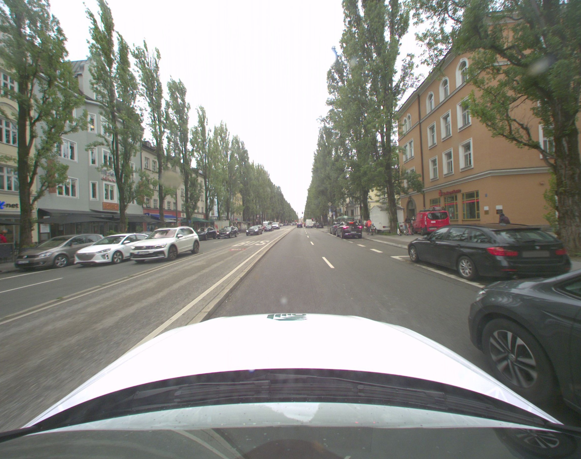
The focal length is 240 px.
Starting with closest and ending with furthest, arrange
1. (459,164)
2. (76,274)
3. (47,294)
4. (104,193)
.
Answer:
(47,294) < (76,274) < (459,164) < (104,193)

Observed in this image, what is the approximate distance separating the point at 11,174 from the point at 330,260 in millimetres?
26388

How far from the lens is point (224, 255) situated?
11.4m

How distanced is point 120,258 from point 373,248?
43.4 feet

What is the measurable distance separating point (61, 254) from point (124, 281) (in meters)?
8.10

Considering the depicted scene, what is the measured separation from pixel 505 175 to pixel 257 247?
2012cm

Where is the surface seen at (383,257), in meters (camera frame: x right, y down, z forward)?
(4.01, 1.17, 10.59)

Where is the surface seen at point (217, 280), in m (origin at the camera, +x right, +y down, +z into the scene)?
(-1.91, 1.29, 6.18)

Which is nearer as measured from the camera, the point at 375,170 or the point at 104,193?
the point at 375,170

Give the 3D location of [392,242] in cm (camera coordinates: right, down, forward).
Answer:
(692, 84, 1658)

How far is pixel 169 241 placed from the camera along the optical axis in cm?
1159

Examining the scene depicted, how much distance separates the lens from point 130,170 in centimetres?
2215

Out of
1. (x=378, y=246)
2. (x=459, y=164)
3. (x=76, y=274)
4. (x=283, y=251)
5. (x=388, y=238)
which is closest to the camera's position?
(x=76, y=274)

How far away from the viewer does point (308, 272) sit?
7.44 m

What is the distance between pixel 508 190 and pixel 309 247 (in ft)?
55.5

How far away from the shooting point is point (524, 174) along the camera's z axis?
19.2 m

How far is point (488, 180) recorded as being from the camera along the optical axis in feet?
64.8

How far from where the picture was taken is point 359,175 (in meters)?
26.1

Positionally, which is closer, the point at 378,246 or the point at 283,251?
the point at 283,251

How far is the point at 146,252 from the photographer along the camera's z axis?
11.2m

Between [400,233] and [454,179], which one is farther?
[454,179]

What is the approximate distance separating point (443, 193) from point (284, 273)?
25.3 meters

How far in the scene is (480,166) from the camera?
67.4 feet
